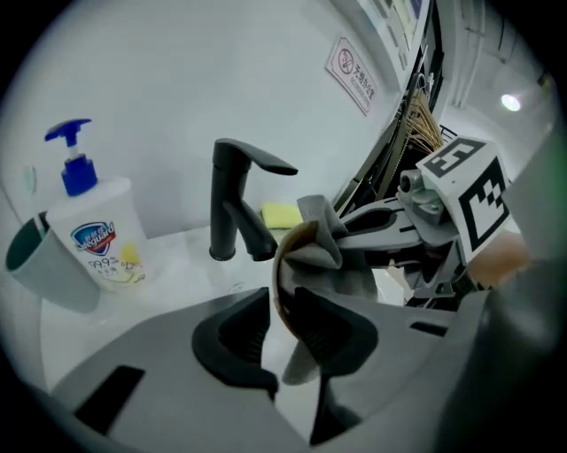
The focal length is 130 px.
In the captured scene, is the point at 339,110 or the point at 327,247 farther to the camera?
the point at 339,110

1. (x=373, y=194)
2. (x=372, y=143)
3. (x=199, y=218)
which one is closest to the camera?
(x=199, y=218)

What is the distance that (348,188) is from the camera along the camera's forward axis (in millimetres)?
532

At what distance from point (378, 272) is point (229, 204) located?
43.1cm

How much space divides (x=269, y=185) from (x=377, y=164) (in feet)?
1.57

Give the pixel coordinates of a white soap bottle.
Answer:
(97, 239)

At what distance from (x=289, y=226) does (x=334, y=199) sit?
0.36 m

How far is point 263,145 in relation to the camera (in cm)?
23.4

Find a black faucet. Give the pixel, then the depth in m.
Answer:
[232,208], 0.131 m

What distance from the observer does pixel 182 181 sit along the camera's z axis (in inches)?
7.20

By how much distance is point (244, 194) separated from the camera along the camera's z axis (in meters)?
0.28

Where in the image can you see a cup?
[40, 265]

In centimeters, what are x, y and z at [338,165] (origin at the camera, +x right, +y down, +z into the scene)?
(19.6, -20.5, 41.8)

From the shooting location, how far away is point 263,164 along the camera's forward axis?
0.237ft

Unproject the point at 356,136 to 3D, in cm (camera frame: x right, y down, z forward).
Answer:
(25.3, -30.2, 37.1)

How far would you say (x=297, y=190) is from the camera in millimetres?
375

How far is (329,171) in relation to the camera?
0.41m

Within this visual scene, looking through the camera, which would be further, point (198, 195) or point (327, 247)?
point (198, 195)

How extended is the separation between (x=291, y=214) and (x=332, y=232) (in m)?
0.17

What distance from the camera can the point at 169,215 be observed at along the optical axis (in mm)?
199
